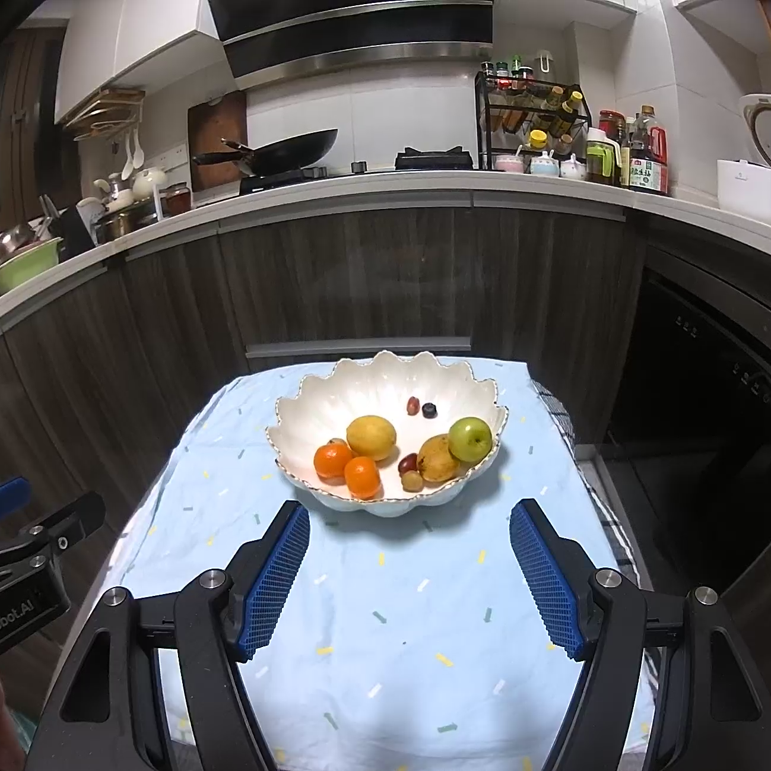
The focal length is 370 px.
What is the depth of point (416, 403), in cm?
51.4
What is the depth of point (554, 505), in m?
0.362
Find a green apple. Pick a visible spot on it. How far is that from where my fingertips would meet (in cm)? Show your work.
Where the fingertips would meet: at (411, 509), depth ≈ 12.9 cm
Green apple: at (470, 439), depth ≈ 37.0 cm
Forward = object depth - fingertip depth = 37.0 - 12.9 = 24.1 cm
Right of the fingertips ≈ 6.2 cm
Down from the fingertips ≈ -0.5 cm
Straight-line distance = sqrt(forward^2 + right^2 + down^2) = sqrt(24.1^2 + 6.2^2 + (-0.5)^2) = 24.9 cm
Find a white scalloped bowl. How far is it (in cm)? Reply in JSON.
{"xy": [345, 392], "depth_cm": 51.8}
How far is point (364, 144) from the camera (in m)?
1.017
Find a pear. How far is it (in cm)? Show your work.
Position in the image: (440, 458)
Opposite edges: (417, 469), (452, 453)
Span in pixels = sqrt((452 - 417)^2 + (469 - 453)^2) = 38 px
True span ≈ 4.1 cm
Depth = focal length * true span / span in pixels = 370 * 4.1 / 38 = 39.9 cm
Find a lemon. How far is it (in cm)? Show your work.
Position in the image: (371, 437)
Opposite edges: (346, 429), (396, 444)
Span in pixels = sqrt((396 - 346)^2 + (444 - 429)^2) = 52 px
True span ≈ 6.1 cm
Depth = focal length * true span / span in pixels = 370 * 6.1 / 52 = 43.4 cm
